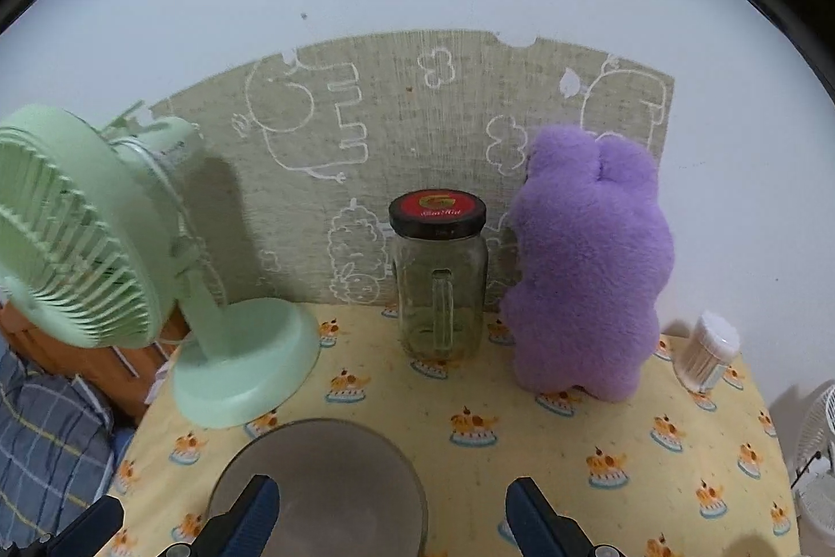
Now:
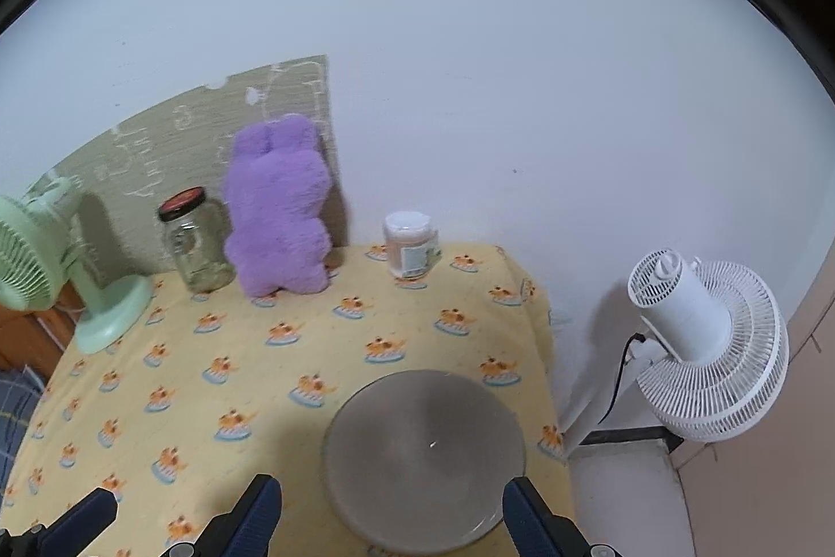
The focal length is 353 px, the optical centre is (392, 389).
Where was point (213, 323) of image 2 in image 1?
[481, 430]
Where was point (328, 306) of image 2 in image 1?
[643, 427]
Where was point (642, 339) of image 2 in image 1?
[818, 456]
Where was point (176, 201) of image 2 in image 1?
[427, 205]
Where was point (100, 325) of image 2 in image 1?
[228, 381]
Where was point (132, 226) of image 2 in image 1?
[287, 223]
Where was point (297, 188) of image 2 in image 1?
[660, 262]
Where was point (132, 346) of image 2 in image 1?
hidden
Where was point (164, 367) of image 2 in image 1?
hidden
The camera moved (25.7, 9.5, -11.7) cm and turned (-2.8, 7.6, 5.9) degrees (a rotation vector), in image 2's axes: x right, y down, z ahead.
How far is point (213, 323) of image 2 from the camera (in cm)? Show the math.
Match in image 1: (481, 430)
Lens distortion: too large to triangulate
Depth by eye ≈ 39.4 cm
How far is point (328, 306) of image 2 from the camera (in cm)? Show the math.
Match in image 1: (643, 427)
Lens distortion: too large to triangulate
Depth by eye ≈ 39.3 cm
